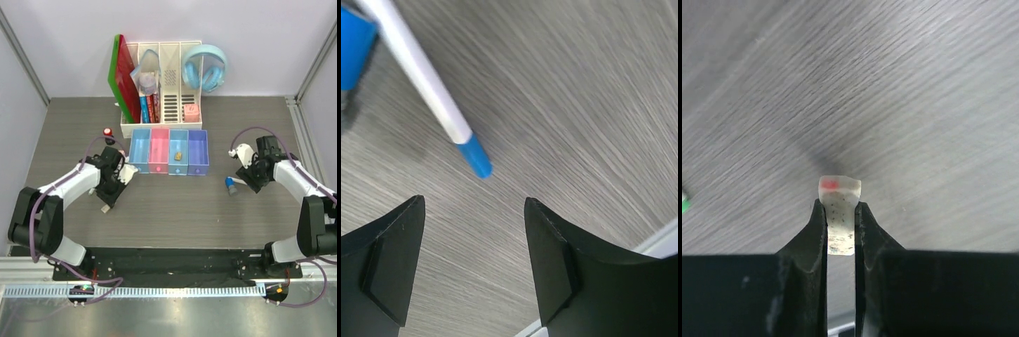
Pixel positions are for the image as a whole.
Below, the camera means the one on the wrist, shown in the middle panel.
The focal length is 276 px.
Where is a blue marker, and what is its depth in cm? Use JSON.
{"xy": [424, 83], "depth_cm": 14.2}
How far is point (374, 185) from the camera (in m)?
0.174
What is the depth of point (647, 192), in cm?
23.6
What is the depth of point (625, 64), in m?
0.169
